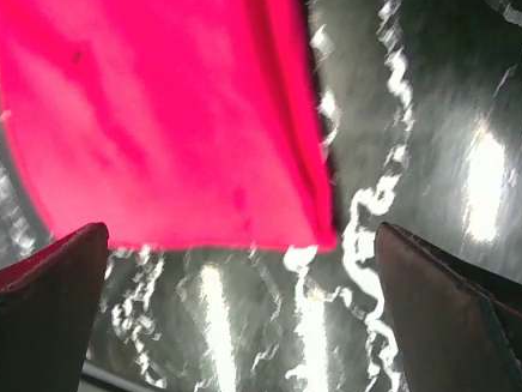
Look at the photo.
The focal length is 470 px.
Input: my fingertips and the pink cloth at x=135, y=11, less than 10 in apart?
Output: Yes
